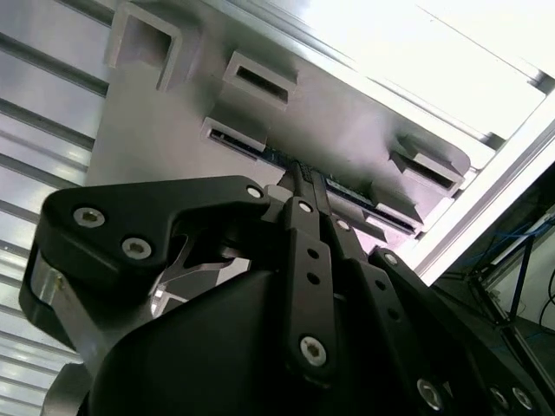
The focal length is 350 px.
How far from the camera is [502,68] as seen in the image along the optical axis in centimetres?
19.0

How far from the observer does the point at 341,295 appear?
3.95 inches

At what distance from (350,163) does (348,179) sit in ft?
0.04

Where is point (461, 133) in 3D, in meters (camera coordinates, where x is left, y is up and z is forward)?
(-0.114, 0.044, 0.209)

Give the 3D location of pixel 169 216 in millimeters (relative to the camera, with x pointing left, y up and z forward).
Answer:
(28, -3, 88)

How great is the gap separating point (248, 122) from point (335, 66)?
5.8 cm

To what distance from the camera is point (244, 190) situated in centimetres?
11.7

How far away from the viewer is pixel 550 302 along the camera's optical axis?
1.25m

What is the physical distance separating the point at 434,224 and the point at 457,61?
0.360ft

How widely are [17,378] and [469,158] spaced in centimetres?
47.8

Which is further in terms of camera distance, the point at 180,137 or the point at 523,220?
the point at 523,220

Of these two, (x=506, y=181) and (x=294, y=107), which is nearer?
(x=294, y=107)

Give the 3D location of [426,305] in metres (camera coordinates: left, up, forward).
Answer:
(-0.046, -0.031, 0.105)

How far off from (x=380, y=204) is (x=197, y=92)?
125 mm

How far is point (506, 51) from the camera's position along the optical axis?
0.609 feet

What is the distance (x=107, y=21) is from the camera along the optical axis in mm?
187

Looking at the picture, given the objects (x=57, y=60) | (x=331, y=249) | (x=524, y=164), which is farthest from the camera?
(x=524, y=164)

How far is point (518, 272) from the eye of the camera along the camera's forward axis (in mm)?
1146

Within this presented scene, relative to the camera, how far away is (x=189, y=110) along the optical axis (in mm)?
203

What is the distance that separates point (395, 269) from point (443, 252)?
166 millimetres

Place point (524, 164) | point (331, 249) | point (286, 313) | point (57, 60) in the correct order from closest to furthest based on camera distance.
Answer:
point (286, 313), point (331, 249), point (57, 60), point (524, 164)

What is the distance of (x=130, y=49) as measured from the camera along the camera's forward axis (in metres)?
0.16

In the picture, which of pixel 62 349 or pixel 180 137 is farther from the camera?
pixel 62 349
